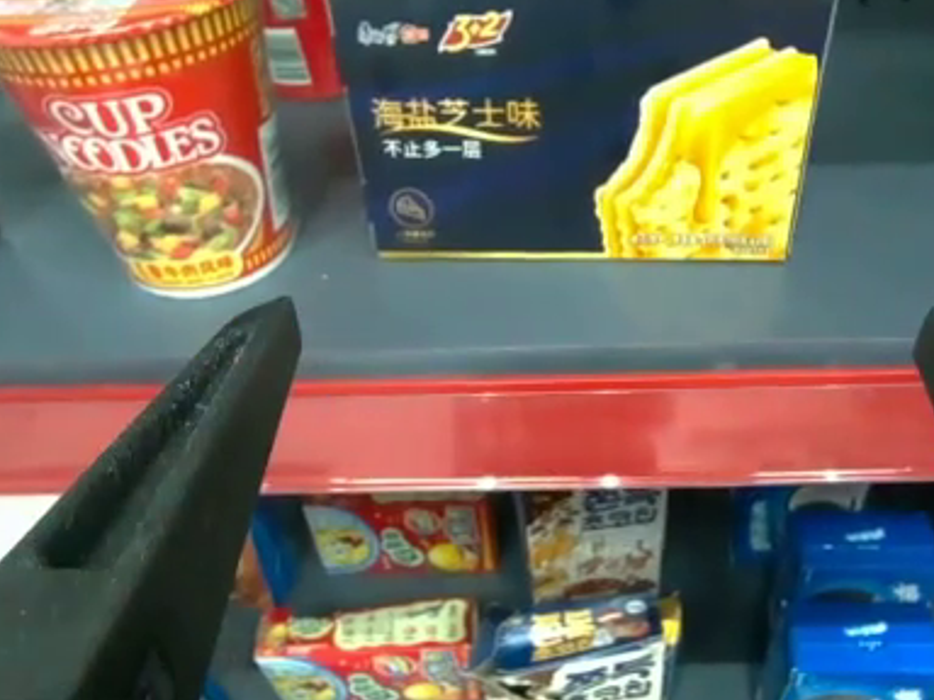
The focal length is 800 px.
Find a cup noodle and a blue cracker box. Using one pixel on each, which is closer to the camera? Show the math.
Cup noodle: pixel (132, 108), depth ≈ 24.0 cm
Blue cracker box: pixel (582, 105), depth ≈ 26.5 cm
Depths: 24.0 < 26.5
Answer: cup noodle
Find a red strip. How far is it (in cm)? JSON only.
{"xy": [546, 424], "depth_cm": 26.7}
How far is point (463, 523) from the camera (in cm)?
63.7
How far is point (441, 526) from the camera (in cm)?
63.8
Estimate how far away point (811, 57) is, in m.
0.250
